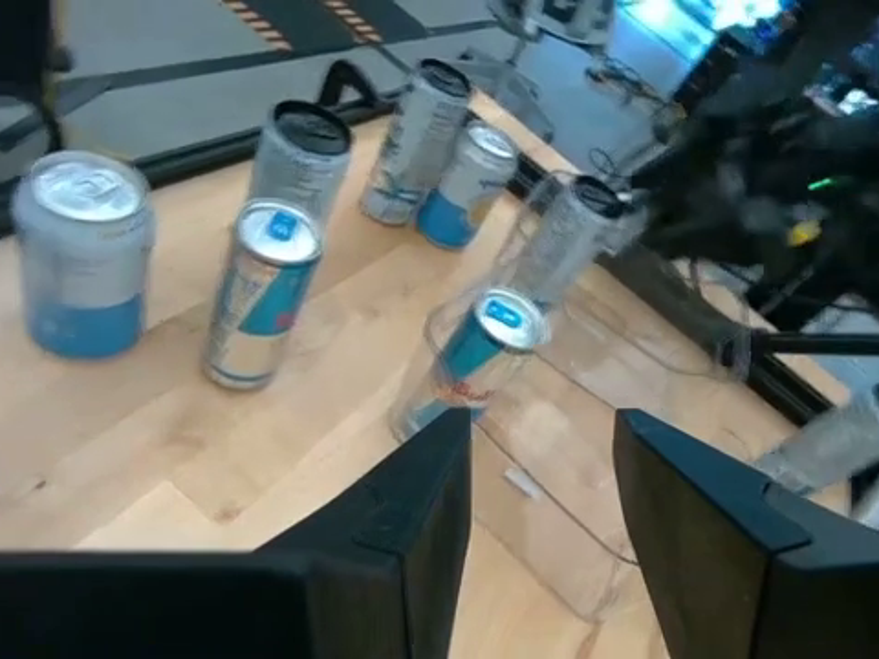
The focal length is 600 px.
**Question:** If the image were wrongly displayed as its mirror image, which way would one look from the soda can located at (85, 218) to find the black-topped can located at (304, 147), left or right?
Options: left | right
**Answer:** left

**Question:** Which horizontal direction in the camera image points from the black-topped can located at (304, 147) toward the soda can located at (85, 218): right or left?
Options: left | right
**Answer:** left

